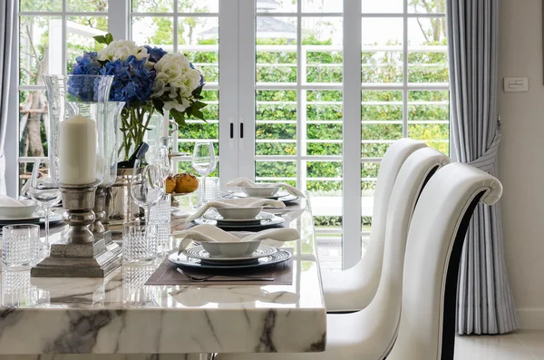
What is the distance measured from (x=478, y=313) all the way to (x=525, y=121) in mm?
1145

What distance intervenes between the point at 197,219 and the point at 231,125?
1942mm

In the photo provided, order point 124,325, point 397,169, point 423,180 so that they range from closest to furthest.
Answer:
point 124,325, point 423,180, point 397,169

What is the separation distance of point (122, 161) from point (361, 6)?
2.46 meters

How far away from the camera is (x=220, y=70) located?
4016 millimetres

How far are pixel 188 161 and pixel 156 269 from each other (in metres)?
2.73

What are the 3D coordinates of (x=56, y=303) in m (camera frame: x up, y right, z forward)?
(-0.21, -0.36, 1.15)

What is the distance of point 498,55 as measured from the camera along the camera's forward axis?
397 cm

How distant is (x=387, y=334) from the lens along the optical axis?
6.16ft

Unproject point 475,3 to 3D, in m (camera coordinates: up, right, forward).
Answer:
(0.98, 1.12, 3.79)

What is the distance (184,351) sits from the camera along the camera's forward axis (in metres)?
1.13

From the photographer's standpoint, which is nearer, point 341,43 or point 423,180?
point 423,180

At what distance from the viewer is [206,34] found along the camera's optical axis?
4.06m

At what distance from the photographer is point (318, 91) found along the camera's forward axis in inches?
160

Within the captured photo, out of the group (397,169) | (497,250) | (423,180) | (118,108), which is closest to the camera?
(118,108)

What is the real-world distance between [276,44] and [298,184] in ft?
2.74

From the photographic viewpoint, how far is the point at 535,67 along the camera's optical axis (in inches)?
157

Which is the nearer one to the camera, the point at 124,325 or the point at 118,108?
the point at 124,325

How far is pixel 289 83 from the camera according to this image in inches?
159

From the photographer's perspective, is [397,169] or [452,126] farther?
[452,126]

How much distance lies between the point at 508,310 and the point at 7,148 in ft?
10.1

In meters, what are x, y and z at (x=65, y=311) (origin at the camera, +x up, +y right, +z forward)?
(-0.21, -0.33, 1.11)

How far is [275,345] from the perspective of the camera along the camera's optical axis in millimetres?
1128
